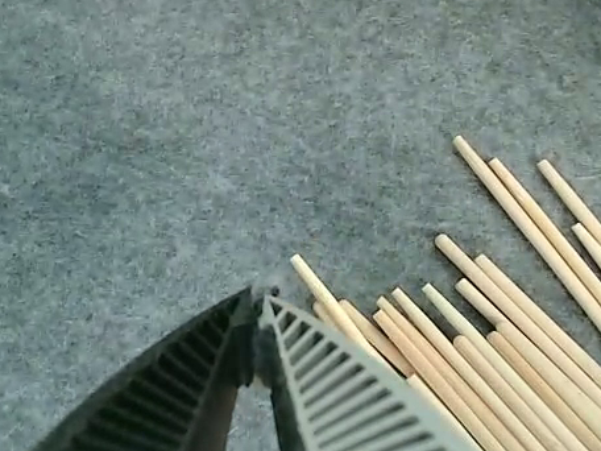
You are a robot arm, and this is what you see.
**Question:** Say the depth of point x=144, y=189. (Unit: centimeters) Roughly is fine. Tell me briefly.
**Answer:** From where the picture was taken, point x=144, y=189 is about 24 cm away.

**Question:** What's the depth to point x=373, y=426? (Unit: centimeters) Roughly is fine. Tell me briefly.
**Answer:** In camera coordinates, point x=373, y=426 has a depth of 9 cm.

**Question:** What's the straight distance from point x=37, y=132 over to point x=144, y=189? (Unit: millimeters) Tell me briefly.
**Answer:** The distance of point x=37, y=132 from point x=144, y=189 is about 53 mm.

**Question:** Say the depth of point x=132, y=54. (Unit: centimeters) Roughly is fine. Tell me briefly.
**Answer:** Point x=132, y=54 is at a depth of 26 cm.

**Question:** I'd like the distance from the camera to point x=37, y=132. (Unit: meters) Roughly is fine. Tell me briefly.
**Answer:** Point x=37, y=132 is at a depth of 0.25 m.

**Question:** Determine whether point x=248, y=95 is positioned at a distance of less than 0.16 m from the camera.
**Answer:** No.

